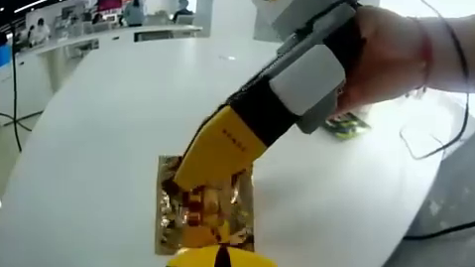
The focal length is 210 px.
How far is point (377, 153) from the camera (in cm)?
23.5
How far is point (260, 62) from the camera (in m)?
0.583
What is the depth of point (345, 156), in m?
0.221
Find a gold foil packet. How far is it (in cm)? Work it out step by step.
Pixel: (212, 213)
Edges: (157, 205), (252, 205)
Span in pixels = 252 − 157 = 95 px
True span ≈ 6.0 cm
Distance from the camera = focal length × true span ÷ span in pixels = 210 × 6.0 ÷ 95 = 13.3 cm
